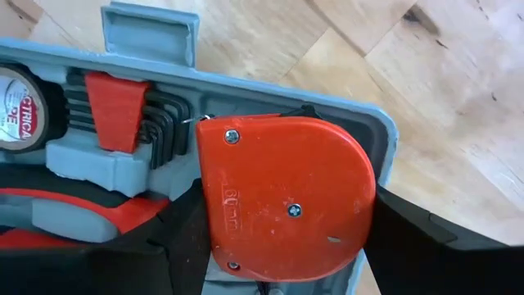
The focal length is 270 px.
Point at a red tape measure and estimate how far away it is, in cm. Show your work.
Location: (286, 197)
Edges: (206, 201), (375, 193)
Size in the image = √((375 − 206)² + (201 − 193)²) = 169 px
True size ≈ 5.4 cm
Distance = focal length × true size / size in the image = 270 × 5.4 / 169 = 8.6 cm
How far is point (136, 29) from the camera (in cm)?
10.8
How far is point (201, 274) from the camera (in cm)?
8.5
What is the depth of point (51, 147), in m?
0.126
